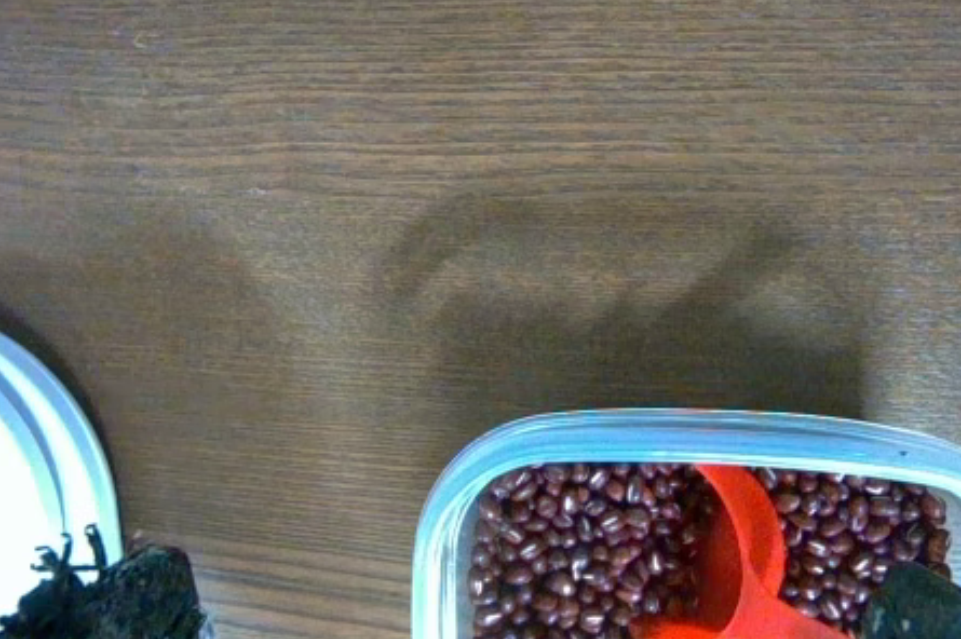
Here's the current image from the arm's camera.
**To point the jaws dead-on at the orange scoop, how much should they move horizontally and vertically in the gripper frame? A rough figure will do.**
53 mm to the right and 72 mm down in the tool frame.

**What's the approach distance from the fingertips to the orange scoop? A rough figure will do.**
It's 65 mm.

